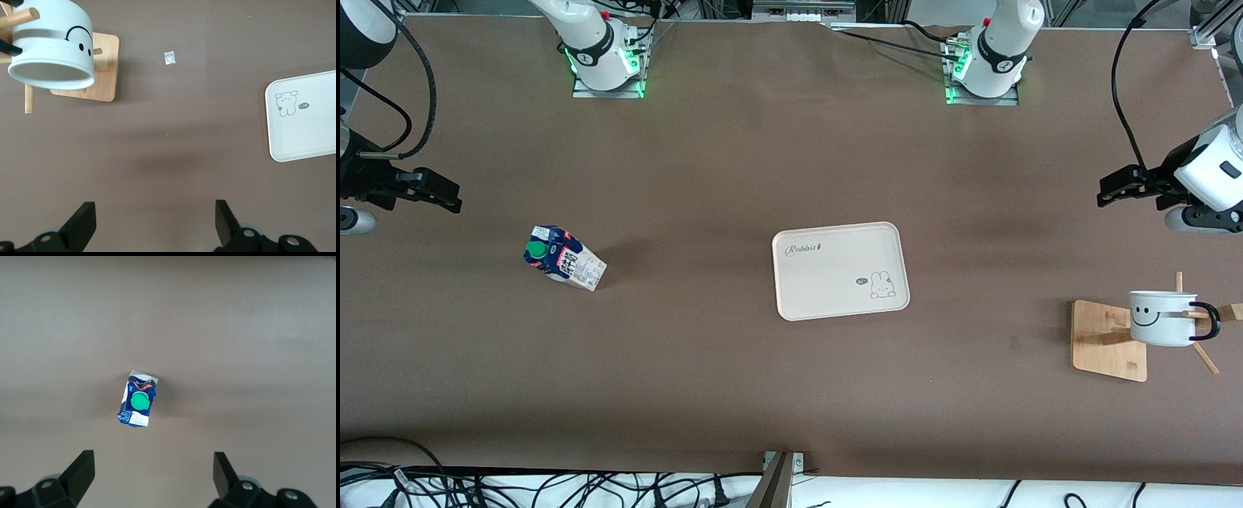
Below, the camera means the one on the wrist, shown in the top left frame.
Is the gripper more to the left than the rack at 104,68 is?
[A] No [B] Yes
A

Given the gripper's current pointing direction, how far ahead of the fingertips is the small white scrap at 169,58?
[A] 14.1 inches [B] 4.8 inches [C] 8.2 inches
A

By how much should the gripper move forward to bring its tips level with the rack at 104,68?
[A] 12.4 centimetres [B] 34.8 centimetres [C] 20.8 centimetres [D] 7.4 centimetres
B

